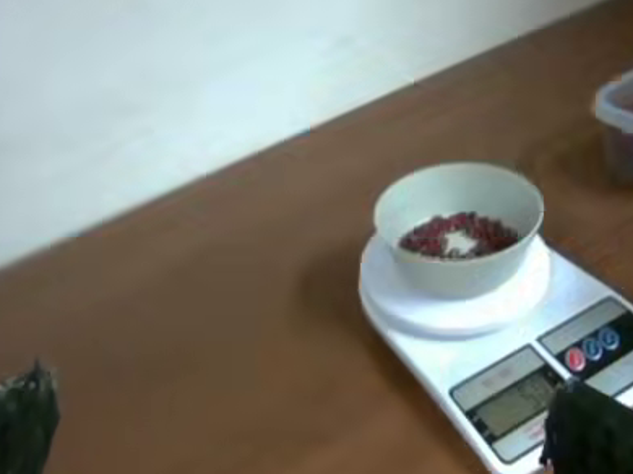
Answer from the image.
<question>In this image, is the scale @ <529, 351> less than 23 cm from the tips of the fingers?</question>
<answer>no</answer>
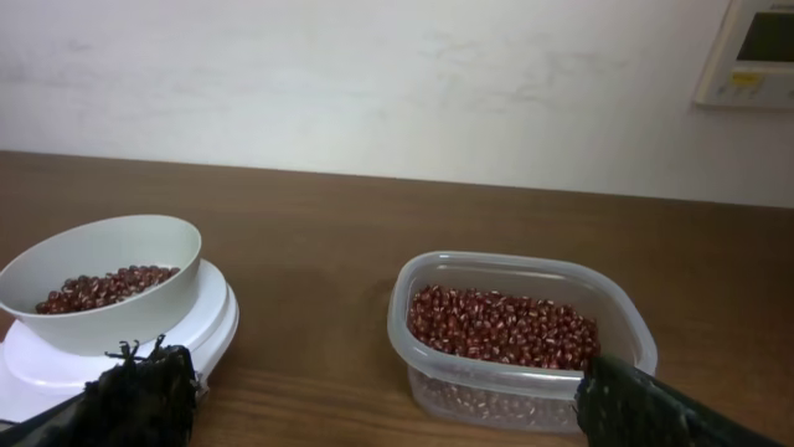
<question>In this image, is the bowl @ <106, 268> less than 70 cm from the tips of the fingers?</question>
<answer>yes</answer>
